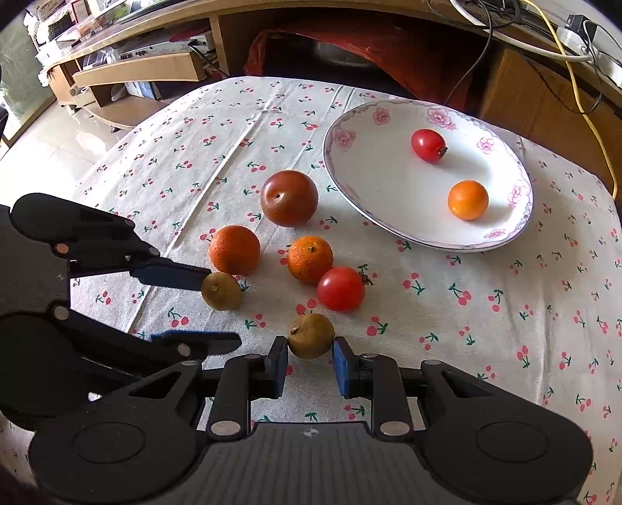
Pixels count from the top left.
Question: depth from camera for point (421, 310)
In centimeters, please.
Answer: 18.4 cm

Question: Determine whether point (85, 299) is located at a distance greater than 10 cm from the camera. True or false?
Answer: true

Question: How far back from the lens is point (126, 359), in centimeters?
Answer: 10.3 cm

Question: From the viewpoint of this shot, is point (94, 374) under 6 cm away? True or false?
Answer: false

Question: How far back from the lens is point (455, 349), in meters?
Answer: 0.169 m

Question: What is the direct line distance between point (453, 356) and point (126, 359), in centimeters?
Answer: 18.5 cm

